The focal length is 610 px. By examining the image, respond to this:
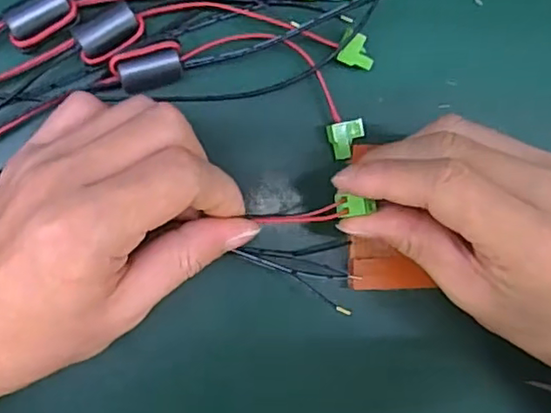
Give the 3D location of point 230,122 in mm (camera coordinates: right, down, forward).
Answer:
(-22, -42, 305)

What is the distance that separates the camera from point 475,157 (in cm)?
24.5

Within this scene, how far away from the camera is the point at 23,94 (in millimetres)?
286

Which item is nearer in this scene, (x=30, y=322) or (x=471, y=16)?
(x=30, y=322)

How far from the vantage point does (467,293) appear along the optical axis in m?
0.27

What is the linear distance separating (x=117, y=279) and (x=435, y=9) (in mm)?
214

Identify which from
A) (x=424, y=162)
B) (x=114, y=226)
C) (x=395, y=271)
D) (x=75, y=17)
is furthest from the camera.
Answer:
(x=395, y=271)

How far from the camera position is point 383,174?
0.809 ft

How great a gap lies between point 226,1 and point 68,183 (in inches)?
5.09

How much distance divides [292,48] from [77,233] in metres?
0.15

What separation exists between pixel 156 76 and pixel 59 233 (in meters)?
0.11

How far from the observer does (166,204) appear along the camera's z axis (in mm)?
226

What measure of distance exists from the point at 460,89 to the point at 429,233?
0.11 metres

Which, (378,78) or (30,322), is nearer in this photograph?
(30,322)

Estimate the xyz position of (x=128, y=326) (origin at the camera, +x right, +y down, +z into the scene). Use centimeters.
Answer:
(-6.1, 4.9, 25.2)

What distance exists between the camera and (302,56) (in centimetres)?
30.3

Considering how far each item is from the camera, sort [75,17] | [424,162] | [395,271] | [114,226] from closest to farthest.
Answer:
[114,226], [424,162], [75,17], [395,271]

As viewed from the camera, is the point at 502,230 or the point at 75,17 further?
the point at 75,17

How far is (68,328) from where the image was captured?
0.23 meters

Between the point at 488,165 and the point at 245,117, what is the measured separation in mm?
121

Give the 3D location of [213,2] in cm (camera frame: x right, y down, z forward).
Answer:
(-3.0, -9.8, 29.6)

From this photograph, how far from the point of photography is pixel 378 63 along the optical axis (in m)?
0.31

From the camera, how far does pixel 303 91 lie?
30.6 cm
